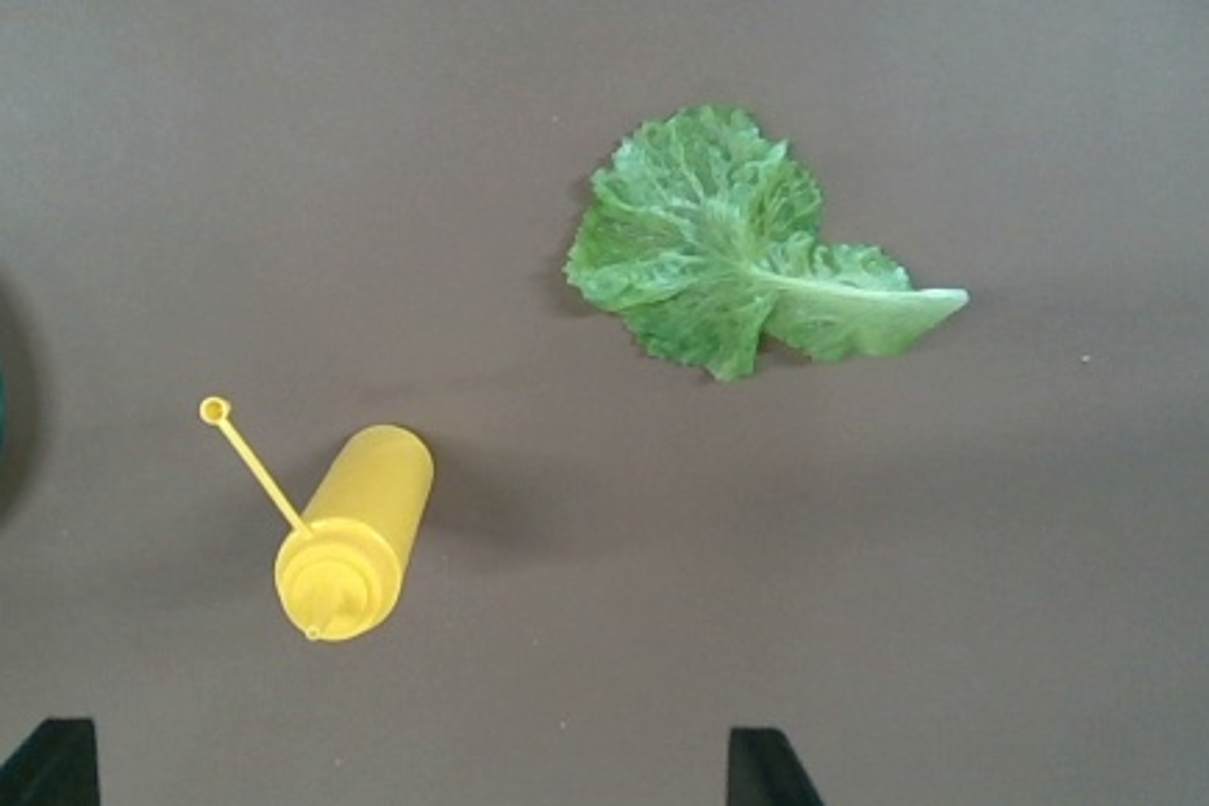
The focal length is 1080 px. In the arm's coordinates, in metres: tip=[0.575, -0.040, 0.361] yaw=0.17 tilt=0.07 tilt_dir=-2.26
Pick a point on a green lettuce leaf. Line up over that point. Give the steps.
Green lettuce leaf: at (737, 245)
Going straight down, the gripper lands at: (506, 359)
Offset right in the image: about 0.107 m
Offset up in the image: about 0.055 m
Image right, in the arm's axes = (cos(yaw), sin(yaw)) = (cos(0.17), sin(0.17)) = (0.986, 0.169)
Image up, in the arm's axes = (-sin(yaw), cos(yaw)) = (-0.169, 0.986)
Move = offset right * image right + offset up * image up = 0.107 * (0.986, 0.169) + 0.055 * (-0.169, 0.986) = (0.096, 0.072) m
Goal = tip + move = (0.575, -0.040) + (0.096, 0.072) = (0.671, 0.032) m
Distance to move = sqrt(0.096^2 + 0.072^2) = 0.120 m
Lined up before moving (within 0.02 m)? 0.120 >= 0.02, so no
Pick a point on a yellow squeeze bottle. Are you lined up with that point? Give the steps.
Yellow squeeze bottle: at (354, 532)
Going straight down, the gripper lands at: (506, 359)
Offset right in the image: about -0.052 m
Offset up in the image: about -0.042 m
Image right, in the arm's axes = (cos(yaw), sin(yaw)) = (cos(0.17), sin(0.17)) = (0.986, 0.169)
Image up, in the arm's axes = (-sin(yaw), cos(yaw)) = (-0.169, 0.986)
Move = offset right * image right + offset up * image up = -0.052 * (0.986, 0.169) + (-0.042) * (-0.169, 0.986) = (-0.044, -0.050) m
Goal = tip + move = (0.575, -0.040) + (-0.044, -0.050) = (0.531, -0.090) m
Distance to move = sqrt((-0.044)^2 + (-0.050)^2) = 0.067 m
Lined up (within 0.02 m)? 0.067 >= 0.02, so no
